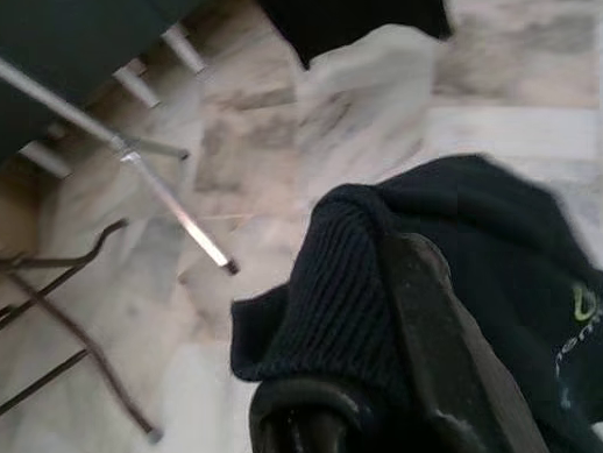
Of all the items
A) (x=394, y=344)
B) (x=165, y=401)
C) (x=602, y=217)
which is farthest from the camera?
(x=165, y=401)

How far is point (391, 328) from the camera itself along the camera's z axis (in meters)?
0.062

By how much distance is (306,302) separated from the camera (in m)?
0.065

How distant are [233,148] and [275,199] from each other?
0.778ft

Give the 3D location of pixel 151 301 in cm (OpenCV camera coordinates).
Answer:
(-35.5, 17.6, 111.9)

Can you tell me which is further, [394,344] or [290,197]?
[290,197]

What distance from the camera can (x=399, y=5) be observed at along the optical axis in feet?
3.040

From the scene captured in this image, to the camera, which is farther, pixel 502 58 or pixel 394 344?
pixel 502 58

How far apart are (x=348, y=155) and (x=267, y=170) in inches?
8.22

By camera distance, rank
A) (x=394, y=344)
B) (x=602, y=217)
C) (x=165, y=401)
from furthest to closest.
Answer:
(x=165, y=401) → (x=602, y=217) → (x=394, y=344)

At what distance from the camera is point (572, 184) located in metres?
0.840

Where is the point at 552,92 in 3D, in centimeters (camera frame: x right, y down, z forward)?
(47.7, -25.5, 91.8)

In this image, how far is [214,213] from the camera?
1.160m

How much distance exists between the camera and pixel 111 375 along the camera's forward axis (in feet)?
3.076

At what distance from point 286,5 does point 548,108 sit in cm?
54.1

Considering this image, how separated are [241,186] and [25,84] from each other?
51.4 centimetres

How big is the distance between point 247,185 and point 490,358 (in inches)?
43.73

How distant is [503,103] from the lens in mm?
949

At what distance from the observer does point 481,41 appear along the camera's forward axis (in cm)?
104.5

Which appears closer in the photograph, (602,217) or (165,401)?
(602,217)

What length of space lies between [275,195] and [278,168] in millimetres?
75

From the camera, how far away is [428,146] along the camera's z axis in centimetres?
97.7

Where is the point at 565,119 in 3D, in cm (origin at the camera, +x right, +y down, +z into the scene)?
(48.4, -19.7, 88.6)
